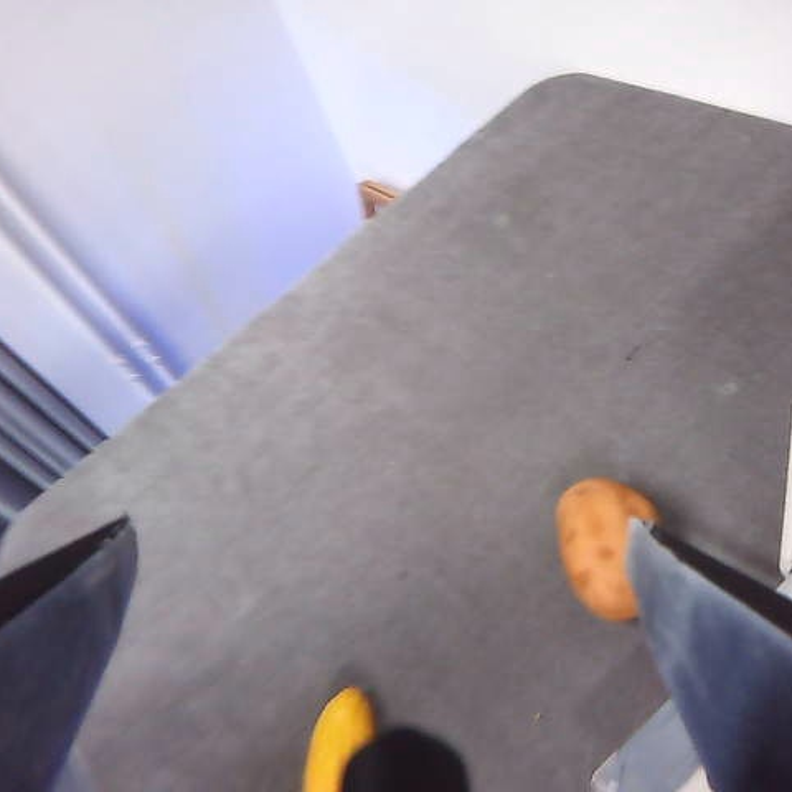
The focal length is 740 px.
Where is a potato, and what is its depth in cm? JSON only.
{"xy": [599, 546], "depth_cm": 43.7}
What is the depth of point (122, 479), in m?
0.67
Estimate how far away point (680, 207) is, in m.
0.63
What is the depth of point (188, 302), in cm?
138.0
